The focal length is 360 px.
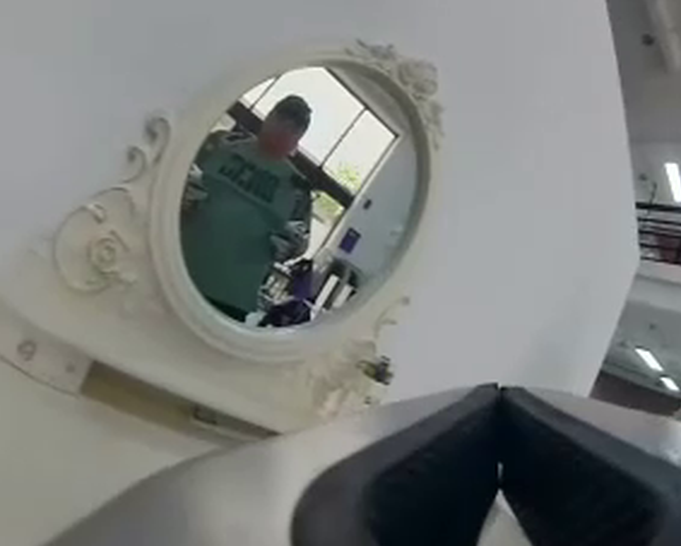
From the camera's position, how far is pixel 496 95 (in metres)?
0.832

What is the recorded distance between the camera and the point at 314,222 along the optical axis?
0.773 meters

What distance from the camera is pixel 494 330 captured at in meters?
1.023

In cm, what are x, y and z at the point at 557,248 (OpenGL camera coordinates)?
(73.6, 6.6, -110.3)

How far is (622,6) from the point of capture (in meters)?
3.053

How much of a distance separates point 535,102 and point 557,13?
37.5 cm

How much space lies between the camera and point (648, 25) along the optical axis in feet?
9.741

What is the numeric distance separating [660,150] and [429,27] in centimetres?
576.2

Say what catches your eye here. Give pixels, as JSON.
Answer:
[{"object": "mirror", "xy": [294, 208]}]

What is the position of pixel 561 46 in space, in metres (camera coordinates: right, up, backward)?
(0.696, 0.773, -0.910)

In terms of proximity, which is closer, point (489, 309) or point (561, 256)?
point (489, 309)

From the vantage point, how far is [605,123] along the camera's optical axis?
1126 mm

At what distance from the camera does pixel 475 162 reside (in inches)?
33.44

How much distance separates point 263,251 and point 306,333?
18.7 centimetres

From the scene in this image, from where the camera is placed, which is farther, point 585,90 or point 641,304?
point 641,304

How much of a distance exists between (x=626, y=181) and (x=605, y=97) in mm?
481

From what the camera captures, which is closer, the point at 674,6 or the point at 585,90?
the point at 585,90

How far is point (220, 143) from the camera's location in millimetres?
660
